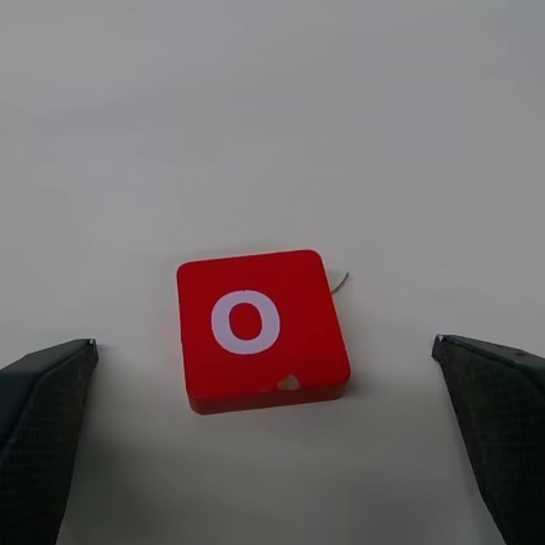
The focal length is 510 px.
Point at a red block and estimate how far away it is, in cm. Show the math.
Pixel: (263, 345)
Edges: (182, 340), (337, 322)
Size in the image = sqrt((337 - 182)^2 + (340 - 322)^2) = 156 px
Actual size ≈ 3.2 cm
Depth = focal length * actual size / size in the image = 510 * 3.2 / 156 = 10.5 cm
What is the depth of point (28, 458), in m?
0.068
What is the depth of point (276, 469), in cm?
10.0
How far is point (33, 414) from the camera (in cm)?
7.0
